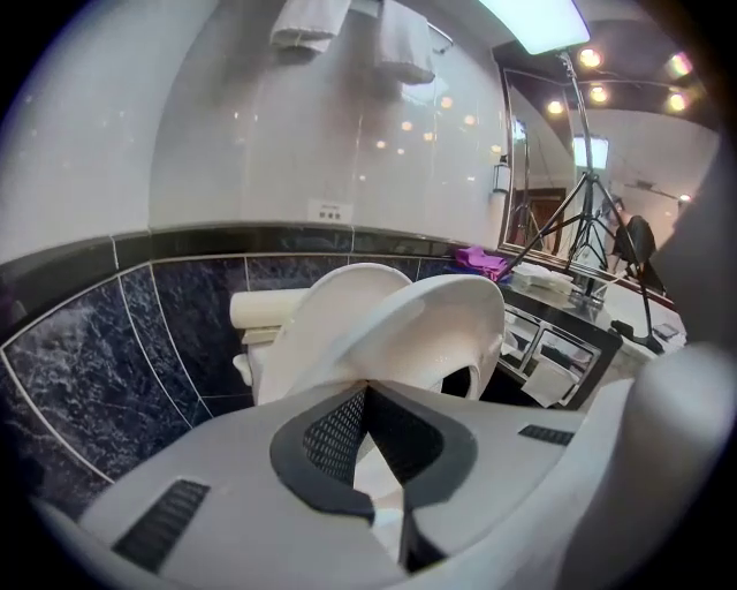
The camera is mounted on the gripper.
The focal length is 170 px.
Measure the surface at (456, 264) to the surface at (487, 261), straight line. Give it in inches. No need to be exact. 4 inches
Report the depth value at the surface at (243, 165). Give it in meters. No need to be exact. 0.25 meters
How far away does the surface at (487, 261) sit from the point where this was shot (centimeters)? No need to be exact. 52 centimeters
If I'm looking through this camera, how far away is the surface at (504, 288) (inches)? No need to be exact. 15 inches
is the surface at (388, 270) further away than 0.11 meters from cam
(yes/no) yes
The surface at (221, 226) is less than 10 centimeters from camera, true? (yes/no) no
